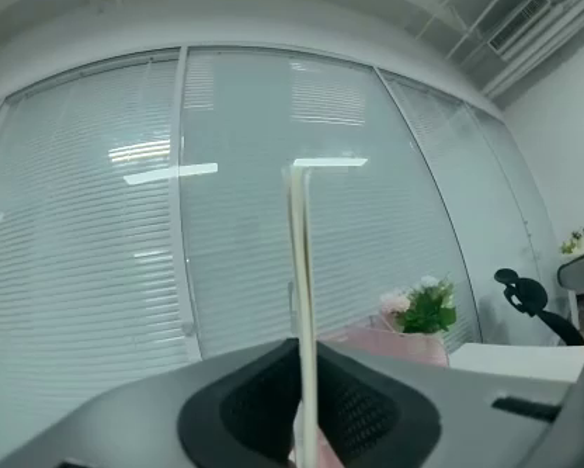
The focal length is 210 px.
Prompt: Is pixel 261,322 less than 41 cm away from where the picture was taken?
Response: No

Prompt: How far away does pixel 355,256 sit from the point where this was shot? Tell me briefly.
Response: The camera sees pixel 355,256 at a depth of 66.0 cm.

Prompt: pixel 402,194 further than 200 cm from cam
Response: No

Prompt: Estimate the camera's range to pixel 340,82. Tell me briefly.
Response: Pixel 340,82 appears at a camera distance of 95.0 cm.

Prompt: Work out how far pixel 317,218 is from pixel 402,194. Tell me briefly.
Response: The distance from pixel 317,218 to pixel 402,194 is 40.7 cm.

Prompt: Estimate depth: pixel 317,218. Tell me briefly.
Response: The z-distance from the camera to pixel 317,218 is 66.9 cm.

